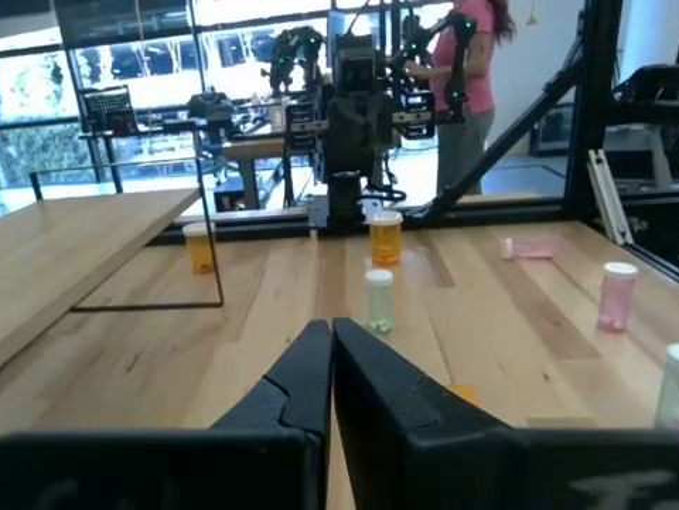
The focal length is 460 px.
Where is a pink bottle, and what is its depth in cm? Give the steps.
Location: (618, 278)
Endpoints: (612, 332), (622, 262)
Size in pixels = √((622 - 612)² + (332 - 262)²) = 71 px
Physical size ≈ 6.8 cm
Distance from the camera = focal length · physical size / size in pixels = 460 · 6.8 / 71 = 44.1 cm
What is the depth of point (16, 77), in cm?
389.3
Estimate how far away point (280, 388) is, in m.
0.070
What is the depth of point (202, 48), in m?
3.714
